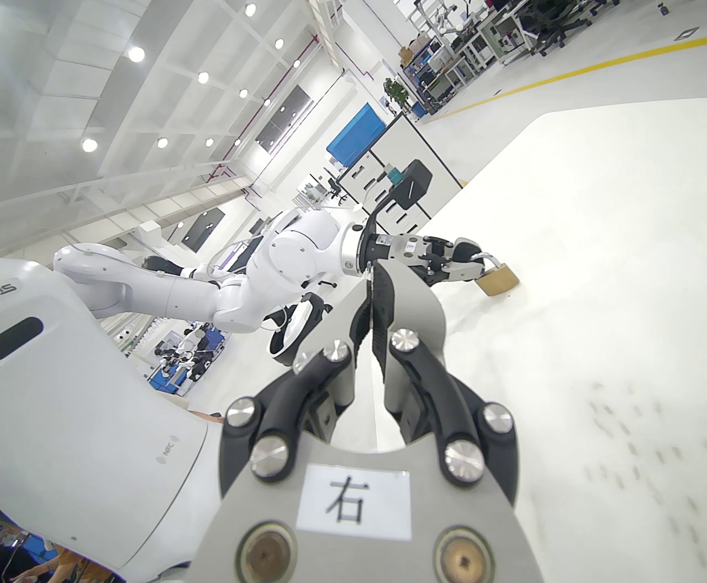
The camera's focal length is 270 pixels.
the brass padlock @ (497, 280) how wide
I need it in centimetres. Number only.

4.2

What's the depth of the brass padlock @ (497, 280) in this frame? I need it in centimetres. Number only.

33.8

